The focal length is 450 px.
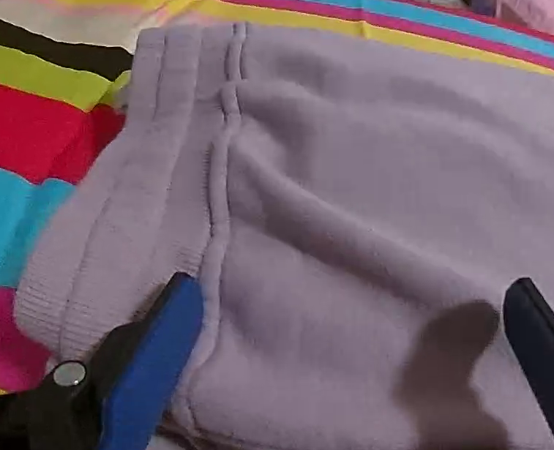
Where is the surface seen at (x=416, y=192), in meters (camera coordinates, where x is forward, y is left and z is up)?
(0.157, -0.050, 0.011)

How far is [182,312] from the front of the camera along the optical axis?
11.1 centimetres

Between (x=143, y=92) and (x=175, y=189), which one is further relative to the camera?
(x=143, y=92)

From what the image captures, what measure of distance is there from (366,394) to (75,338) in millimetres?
79

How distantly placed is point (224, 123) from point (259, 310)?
8.7 centimetres

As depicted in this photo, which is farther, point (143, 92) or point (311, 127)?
point (143, 92)

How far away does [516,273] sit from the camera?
0.453 ft

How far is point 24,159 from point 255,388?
0.20 meters

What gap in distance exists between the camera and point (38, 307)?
11.9 centimetres

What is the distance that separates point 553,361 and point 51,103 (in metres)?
0.29

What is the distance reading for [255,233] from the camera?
0.14m

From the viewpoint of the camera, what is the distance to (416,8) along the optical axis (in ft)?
1.58

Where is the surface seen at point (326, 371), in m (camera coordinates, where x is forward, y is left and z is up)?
(0.116, -0.012, -0.039)

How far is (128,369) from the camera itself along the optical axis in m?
0.08

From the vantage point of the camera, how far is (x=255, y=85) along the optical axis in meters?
0.19

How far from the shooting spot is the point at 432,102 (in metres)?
0.18

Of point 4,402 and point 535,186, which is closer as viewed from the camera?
point 4,402

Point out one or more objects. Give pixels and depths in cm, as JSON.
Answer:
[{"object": "lilac fleece pants", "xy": [393, 200], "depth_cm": 15.4}]
